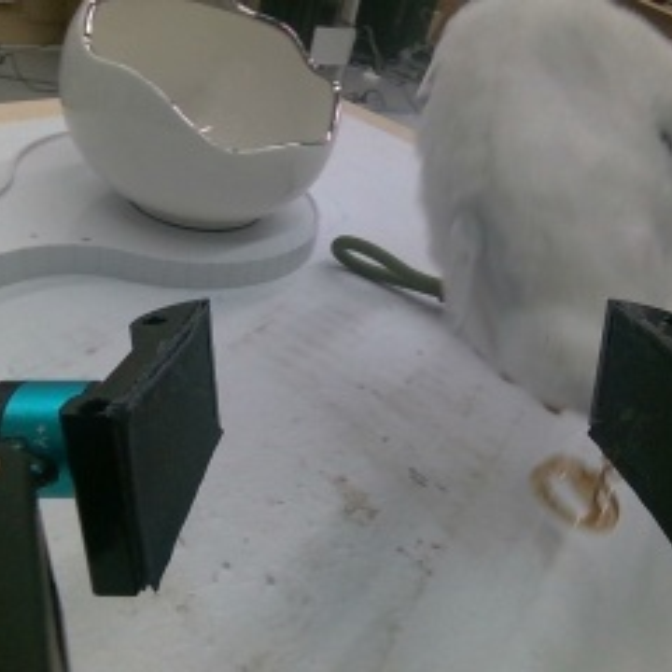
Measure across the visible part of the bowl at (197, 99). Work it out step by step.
Actual span: about 13.2 cm
Edges: (65, 114), (337, 114)
Span in the image = 337 - 65 = 272 px
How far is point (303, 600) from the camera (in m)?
0.18
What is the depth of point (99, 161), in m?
0.28
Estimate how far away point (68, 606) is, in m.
0.16
